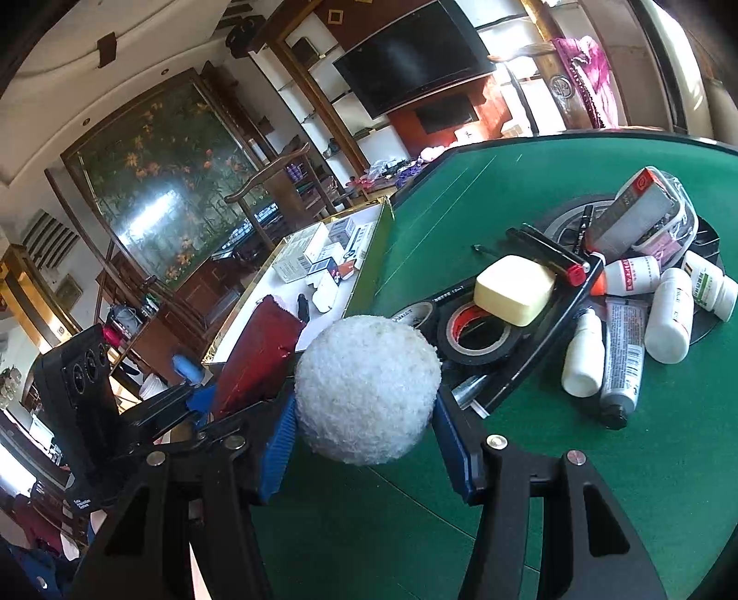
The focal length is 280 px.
<question>Tell me the distance from the viewpoint to the surface at (x=148, y=166).
[A] 2.04 metres
[B] 1.28 metres
[C] 3.26 metres
[D] 0.80 metres</question>
<answer>A</answer>
<question>Which sits in front relative to the camera, the white fuzzy ball at (x=367, y=388) or the surface at (x=524, y=472)?
[A] the surface at (x=524, y=472)
[B] the white fuzzy ball at (x=367, y=388)</question>
<answer>A</answer>
<question>What's the distance from my viewpoint to the surface at (x=277, y=343)?
[A] 0.15 metres
[B] 0.31 metres</question>
<answer>A</answer>
<question>Q: distance between the surface at (x=339, y=117) and the white fuzzy ball at (x=367, y=388)?
[A] 5.86 metres
[B] 1.61 metres
[C] 3.07 metres
[D] 11.17 metres</question>
<answer>C</answer>
<question>What is the depth value of the surface at (x=418, y=152)?
[A] 1.31 metres
[B] 2.30 metres</question>
<answer>B</answer>
<question>Please report the distance between the lens and the surface at (x=179, y=231).
[A] 2.44 metres
[B] 4.45 metres
[C] 1.33 metres</question>
<answer>A</answer>
<question>please estimate depth for the surface at (x=362, y=135)
[A] 2.44 metres
[B] 1.16 metres
[C] 1.68 metres</question>
<answer>A</answer>
